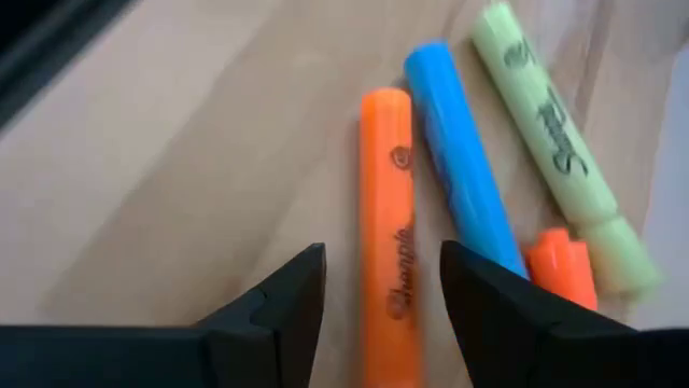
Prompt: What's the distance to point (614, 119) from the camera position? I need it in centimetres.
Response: 15.4 cm, roughly.

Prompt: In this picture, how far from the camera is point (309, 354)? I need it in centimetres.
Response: Point (309, 354) sits about 8.3 cm away.

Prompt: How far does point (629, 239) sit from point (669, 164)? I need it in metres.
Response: About 0.053 m.

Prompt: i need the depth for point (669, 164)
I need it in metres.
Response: About 0.151 m.

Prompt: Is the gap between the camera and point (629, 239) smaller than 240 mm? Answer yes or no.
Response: Yes.

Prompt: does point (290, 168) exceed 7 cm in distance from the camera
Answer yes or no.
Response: Yes.

